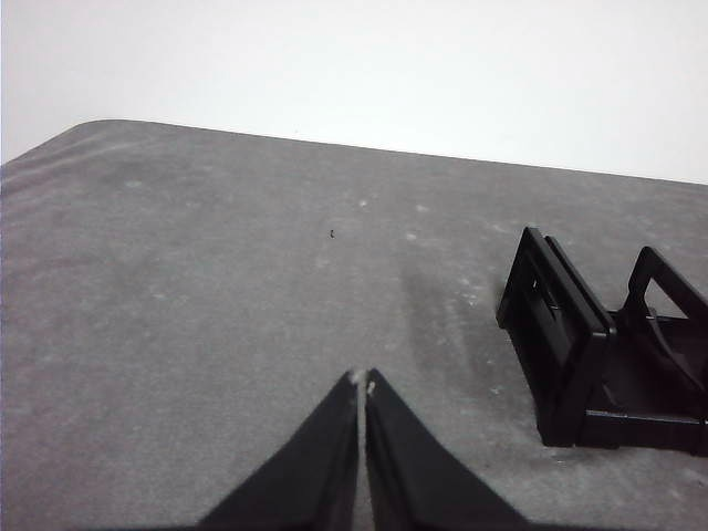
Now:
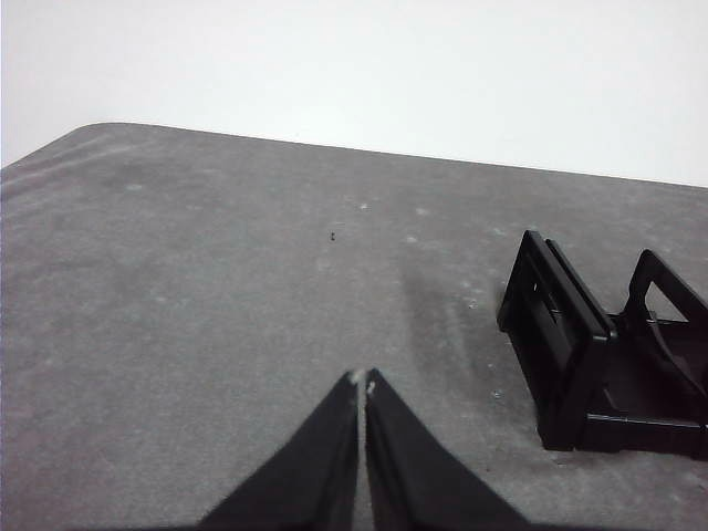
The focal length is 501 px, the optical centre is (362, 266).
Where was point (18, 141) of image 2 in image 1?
[17, 138]
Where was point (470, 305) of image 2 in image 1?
[470, 302]
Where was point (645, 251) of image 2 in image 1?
[644, 248]
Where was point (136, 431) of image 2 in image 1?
[135, 428]
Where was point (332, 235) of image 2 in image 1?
[331, 232]
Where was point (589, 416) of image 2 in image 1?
[588, 412]
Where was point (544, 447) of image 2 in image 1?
[543, 443]
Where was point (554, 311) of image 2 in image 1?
[554, 308]
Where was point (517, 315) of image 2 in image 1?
[516, 312]
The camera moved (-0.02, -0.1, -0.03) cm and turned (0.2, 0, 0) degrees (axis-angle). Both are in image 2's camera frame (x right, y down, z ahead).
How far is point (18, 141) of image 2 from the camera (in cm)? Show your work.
Match in image 1: (17, 138)
Lens distortion: small
Corrected for the turn = (17, 138) rotated by (-0.2, 0, 0) degrees = (17, 140)
Disparity in x = 17 - 18 = -1 px, too small to triangulate
Depth ≈ 73.0 cm
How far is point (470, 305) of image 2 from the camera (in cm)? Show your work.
Match in image 1: (470, 302)
Lens distortion: small
Corrected for the turn = (470, 302) rotated by (-0.2, 0, 0) degrees = (470, 304)
Disparity in y = 304 - 305 = -1 px, too small to triangulate
Depth ≈ 39.6 cm
